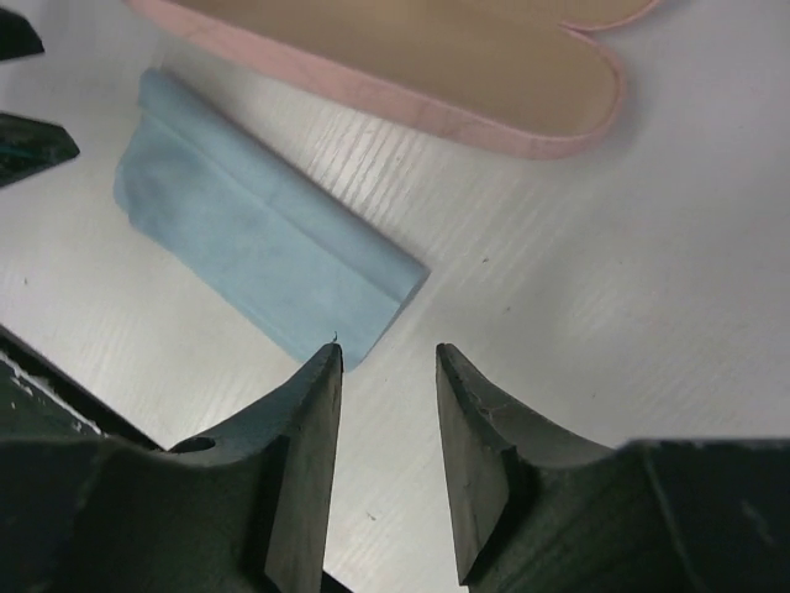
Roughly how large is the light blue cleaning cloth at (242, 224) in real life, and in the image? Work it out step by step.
Real size ≈ 13.7 cm
Opposite edges: (132, 141), (384, 331)
Apparent size = sqrt((384 - 132)^2 + (331 - 141)^2) = 316 px
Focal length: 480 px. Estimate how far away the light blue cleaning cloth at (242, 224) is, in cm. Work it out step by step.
Depth = focal length * real size / apparent size = 480 * 13.7 / 316 = 20.8 cm
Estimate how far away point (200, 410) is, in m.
0.233
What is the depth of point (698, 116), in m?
0.152
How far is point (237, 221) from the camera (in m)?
0.203
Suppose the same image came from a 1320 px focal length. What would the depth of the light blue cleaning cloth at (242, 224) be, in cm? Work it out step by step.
Depth = focal length * real size / apparent size = 1320 * 13.7 / 316 = 57.2 cm
